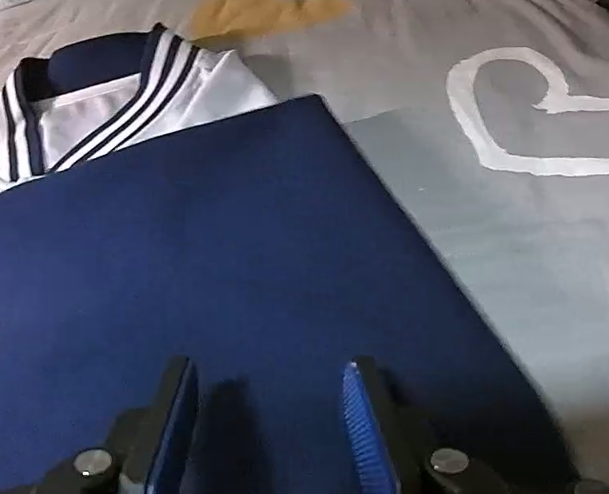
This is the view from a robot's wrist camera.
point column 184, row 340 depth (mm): 164
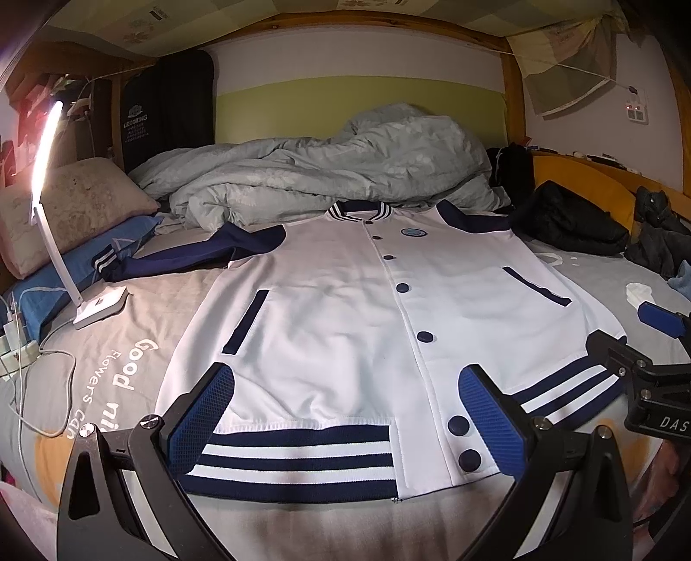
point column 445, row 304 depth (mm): 322
